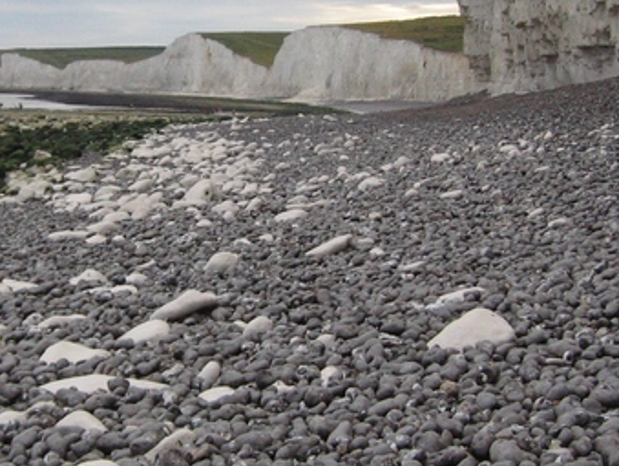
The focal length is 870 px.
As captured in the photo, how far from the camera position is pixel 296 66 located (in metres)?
70.0

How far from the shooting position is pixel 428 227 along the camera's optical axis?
6350 millimetres

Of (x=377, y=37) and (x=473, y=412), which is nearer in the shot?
(x=473, y=412)

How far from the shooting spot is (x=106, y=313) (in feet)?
17.3

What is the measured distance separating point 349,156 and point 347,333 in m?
7.16

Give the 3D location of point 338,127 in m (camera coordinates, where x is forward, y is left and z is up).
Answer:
(18.79, -0.61, 2.30)

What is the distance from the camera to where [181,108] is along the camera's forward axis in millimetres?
50968

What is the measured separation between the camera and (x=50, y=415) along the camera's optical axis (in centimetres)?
374

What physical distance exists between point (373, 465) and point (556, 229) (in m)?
3.09

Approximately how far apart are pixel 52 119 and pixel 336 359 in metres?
33.6

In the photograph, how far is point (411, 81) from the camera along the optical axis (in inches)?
2456

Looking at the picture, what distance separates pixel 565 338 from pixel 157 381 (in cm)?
189

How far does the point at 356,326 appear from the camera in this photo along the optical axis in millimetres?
4573

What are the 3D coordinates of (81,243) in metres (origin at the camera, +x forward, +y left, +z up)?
(7.46, 1.97, -0.09)

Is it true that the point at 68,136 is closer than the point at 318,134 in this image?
No

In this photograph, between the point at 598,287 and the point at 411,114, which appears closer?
the point at 598,287

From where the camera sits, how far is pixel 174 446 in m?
3.30

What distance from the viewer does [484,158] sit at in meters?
9.23

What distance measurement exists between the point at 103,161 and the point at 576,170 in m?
9.86

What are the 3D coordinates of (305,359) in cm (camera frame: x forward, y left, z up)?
(420, 2, -59)

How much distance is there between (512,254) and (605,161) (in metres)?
2.74

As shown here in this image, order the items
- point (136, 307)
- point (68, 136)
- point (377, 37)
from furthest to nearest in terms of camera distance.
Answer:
point (377, 37) → point (68, 136) → point (136, 307)

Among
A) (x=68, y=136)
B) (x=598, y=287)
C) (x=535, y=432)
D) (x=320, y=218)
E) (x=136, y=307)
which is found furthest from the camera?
(x=68, y=136)
